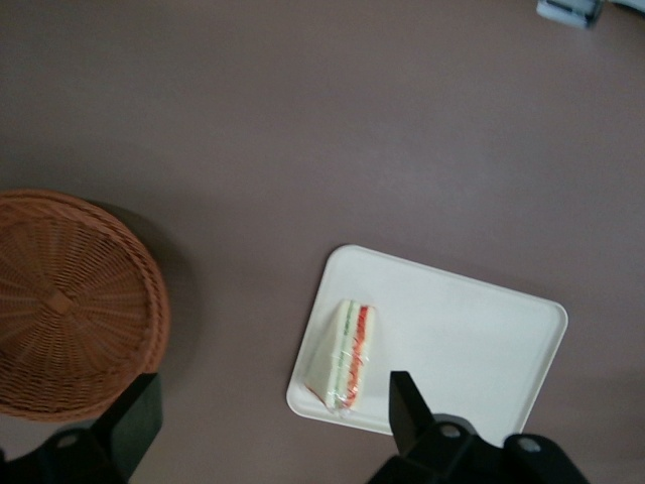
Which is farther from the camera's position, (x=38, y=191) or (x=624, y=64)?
(x=624, y=64)

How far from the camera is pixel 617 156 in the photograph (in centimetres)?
54.8

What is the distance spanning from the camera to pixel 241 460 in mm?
589

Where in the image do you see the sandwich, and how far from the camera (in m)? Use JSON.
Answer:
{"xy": [348, 353], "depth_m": 0.509}

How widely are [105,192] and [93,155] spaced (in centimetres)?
4.6

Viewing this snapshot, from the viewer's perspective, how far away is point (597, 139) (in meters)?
0.541

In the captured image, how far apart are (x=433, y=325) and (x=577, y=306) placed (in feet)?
0.741

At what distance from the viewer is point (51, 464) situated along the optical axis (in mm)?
90

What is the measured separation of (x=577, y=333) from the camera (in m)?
0.598

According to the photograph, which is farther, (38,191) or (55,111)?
(55,111)

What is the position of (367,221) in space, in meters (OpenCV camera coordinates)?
(0.057, -0.035, 0.535)

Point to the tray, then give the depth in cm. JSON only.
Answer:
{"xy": [474, 344], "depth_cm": 58.5}

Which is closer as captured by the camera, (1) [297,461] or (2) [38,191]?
(2) [38,191]

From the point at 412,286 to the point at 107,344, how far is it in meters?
0.425

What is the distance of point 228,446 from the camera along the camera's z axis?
58.2 centimetres

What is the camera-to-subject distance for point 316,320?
555mm

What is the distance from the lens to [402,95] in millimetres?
507

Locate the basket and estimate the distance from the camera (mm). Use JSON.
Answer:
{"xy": [71, 304], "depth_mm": 504}

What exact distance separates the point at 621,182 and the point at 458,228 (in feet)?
0.811

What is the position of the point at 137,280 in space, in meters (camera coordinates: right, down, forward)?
(-0.244, 0.044, 0.506)
